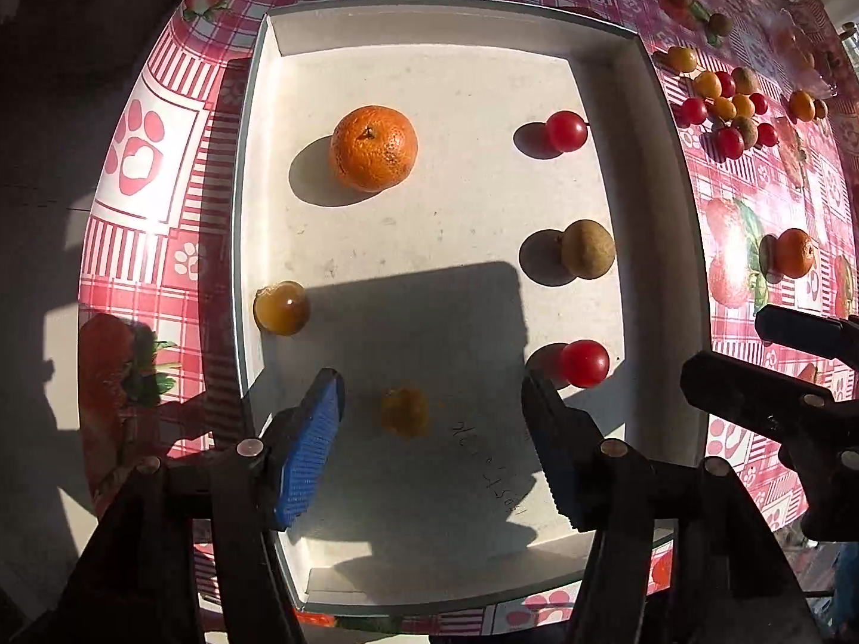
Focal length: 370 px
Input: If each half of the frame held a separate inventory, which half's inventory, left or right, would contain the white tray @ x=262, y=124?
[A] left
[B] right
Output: A
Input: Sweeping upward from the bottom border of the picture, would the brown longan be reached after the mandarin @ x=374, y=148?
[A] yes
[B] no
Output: B
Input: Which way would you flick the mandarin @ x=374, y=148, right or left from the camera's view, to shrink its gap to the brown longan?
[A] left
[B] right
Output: B
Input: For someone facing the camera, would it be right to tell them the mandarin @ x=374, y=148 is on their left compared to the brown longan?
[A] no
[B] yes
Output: A
